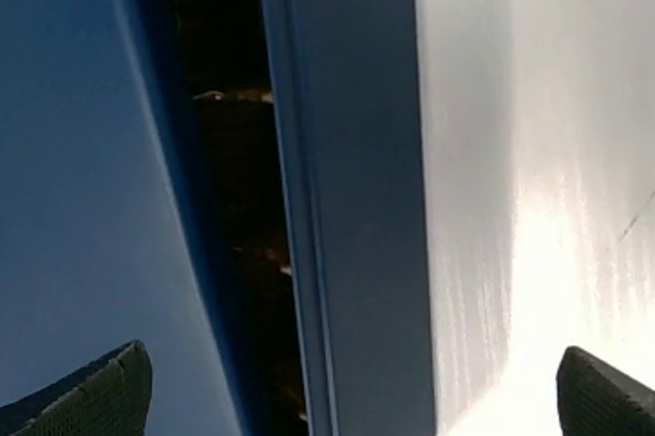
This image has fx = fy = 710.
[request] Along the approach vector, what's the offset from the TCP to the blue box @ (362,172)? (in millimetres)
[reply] 53 mm
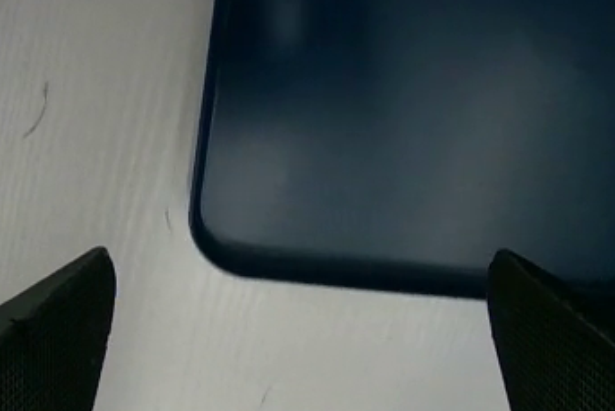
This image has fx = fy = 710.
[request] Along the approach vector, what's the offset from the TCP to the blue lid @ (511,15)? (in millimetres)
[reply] 107 mm
